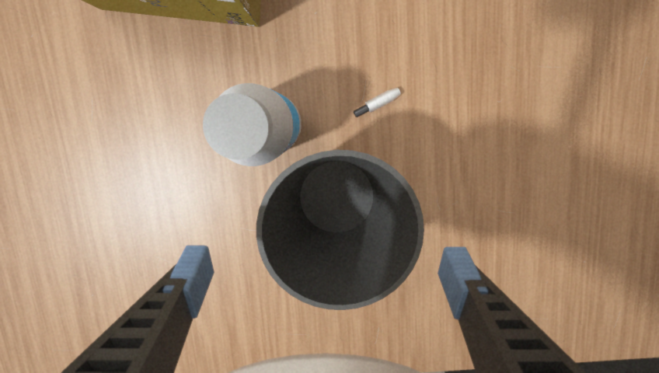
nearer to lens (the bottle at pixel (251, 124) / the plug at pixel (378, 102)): bottle
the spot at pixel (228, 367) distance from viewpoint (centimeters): 29.1
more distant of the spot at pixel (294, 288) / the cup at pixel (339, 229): cup at pixel (339, 229)
